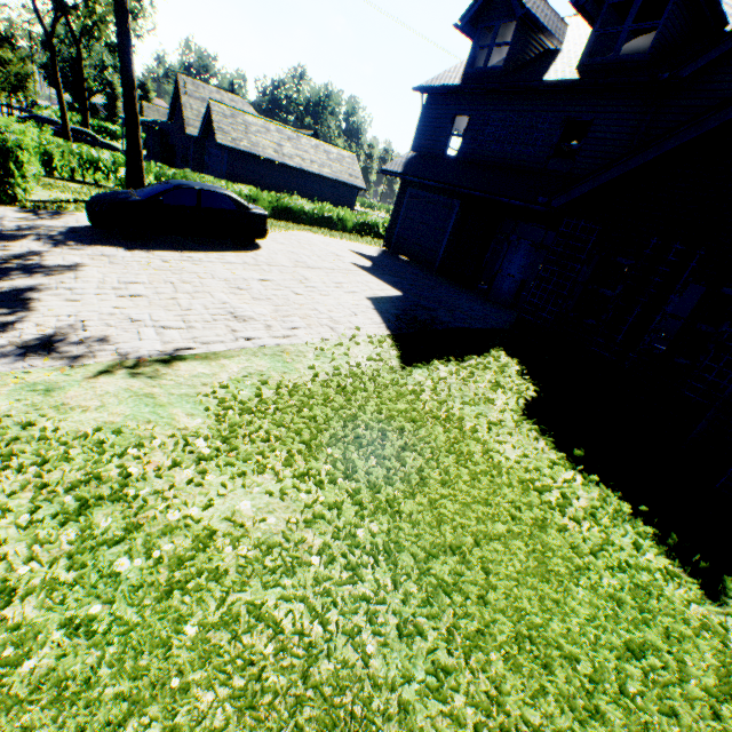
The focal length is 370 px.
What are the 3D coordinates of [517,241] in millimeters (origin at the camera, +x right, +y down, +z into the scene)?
(5383, -4408, 13000)

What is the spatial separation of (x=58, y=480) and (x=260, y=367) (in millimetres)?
3012

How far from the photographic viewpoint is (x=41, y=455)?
11.9 feet

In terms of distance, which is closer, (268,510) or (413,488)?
(268,510)

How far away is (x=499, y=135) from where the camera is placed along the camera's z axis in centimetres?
1344

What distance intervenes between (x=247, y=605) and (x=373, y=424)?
112 inches

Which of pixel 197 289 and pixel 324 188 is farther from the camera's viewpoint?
pixel 324 188

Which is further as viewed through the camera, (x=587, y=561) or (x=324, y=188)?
(x=324, y=188)

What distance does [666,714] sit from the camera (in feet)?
8.90

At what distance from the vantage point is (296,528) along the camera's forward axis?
341 centimetres

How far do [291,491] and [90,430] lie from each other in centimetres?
235

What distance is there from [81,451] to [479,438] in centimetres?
493

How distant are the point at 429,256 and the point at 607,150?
7.30 meters

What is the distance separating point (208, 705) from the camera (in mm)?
2314

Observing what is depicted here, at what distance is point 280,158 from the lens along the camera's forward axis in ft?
82.5

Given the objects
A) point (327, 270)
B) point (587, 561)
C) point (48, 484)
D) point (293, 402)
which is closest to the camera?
point (48, 484)

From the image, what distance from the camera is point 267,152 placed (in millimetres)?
24625

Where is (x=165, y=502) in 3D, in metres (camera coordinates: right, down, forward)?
(-1.87, 1.27, 3.41)

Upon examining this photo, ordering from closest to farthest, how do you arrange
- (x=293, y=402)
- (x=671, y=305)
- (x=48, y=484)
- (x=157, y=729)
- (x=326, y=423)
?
(x=157, y=729)
(x=48, y=484)
(x=326, y=423)
(x=293, y=402)
(x=671, y=305)

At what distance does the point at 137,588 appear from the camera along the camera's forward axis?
9.01 ft

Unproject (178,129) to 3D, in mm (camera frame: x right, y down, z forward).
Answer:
(-15216, -19218, 29781)

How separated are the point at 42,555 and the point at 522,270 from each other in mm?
13887

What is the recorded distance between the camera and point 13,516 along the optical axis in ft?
10.1
